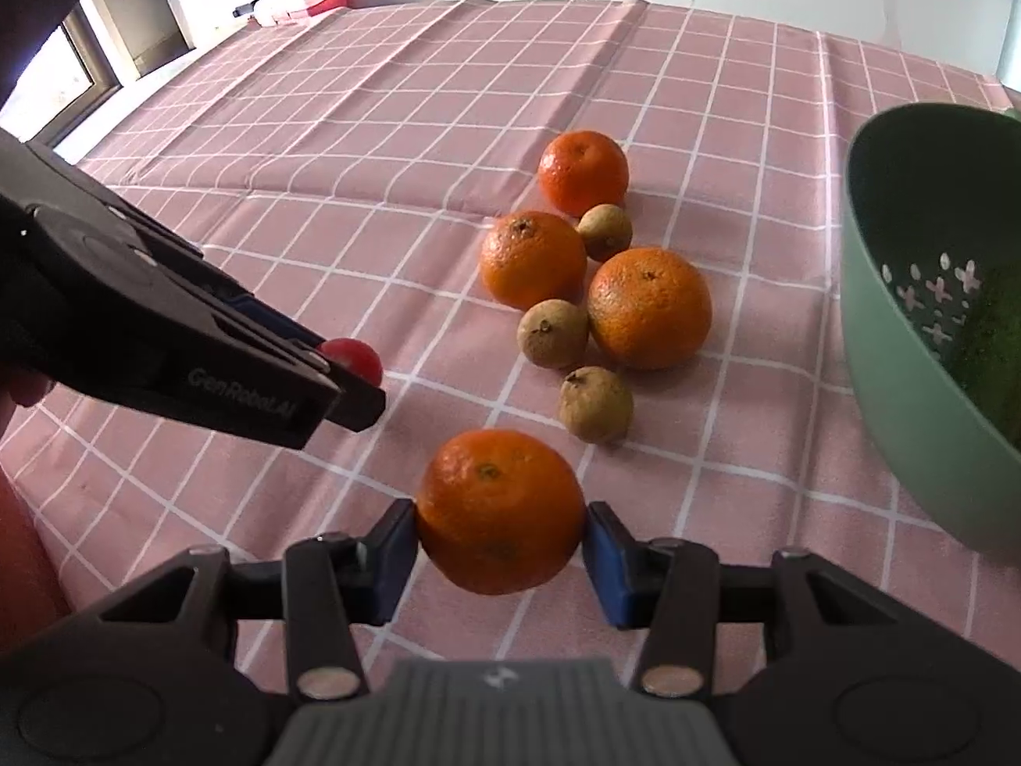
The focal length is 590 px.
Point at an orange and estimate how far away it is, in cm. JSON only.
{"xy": [501, 510], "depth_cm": 12.2}
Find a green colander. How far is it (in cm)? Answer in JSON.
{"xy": [926, 349], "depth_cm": 11.0}
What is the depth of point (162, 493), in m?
0.22
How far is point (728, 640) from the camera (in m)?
0.15
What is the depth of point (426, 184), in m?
0.30
